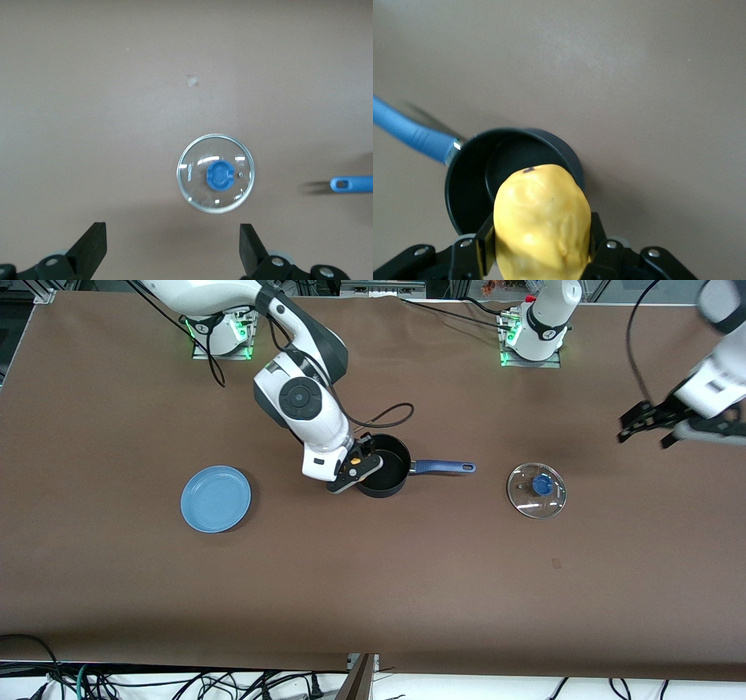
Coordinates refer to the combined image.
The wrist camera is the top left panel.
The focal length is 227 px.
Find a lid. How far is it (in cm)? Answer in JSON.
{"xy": [215, 174], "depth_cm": 46.1}
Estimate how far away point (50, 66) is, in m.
0.487
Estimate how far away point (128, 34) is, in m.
0.498
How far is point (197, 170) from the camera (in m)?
0.500
